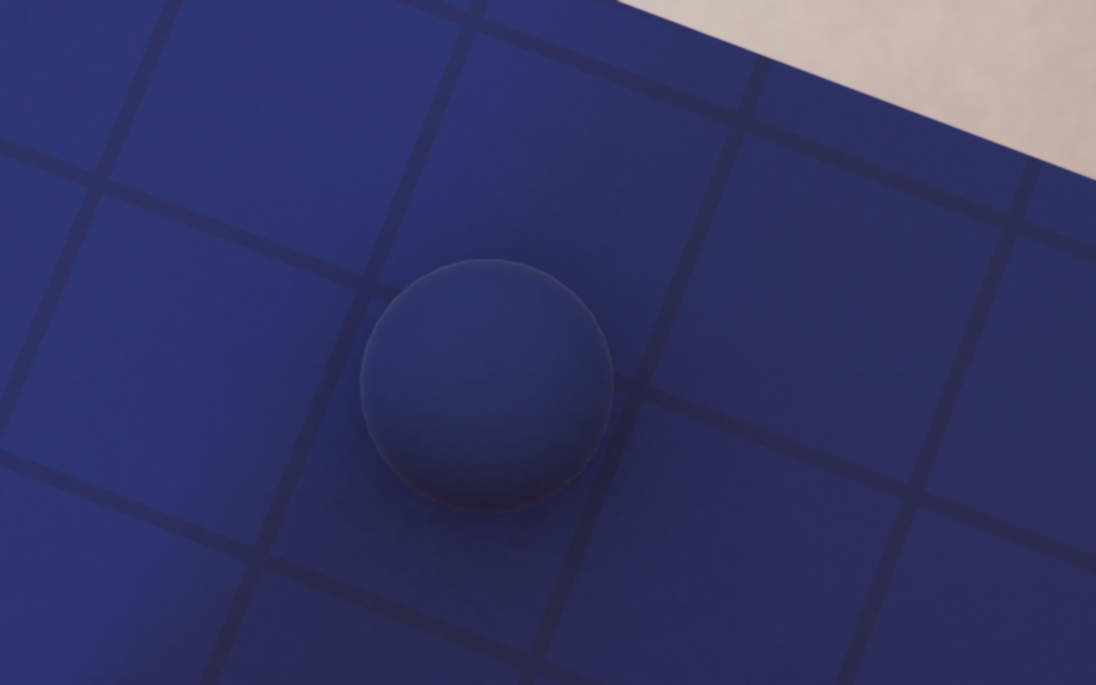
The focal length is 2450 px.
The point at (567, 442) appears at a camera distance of 37.1 centimetres.
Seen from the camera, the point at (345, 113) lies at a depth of 41.0 centimetres.
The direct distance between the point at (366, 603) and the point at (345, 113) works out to 8.2 centimetres.
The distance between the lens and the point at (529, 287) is 37.3 centimetres.
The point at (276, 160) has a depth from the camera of 40.9 centimetres.
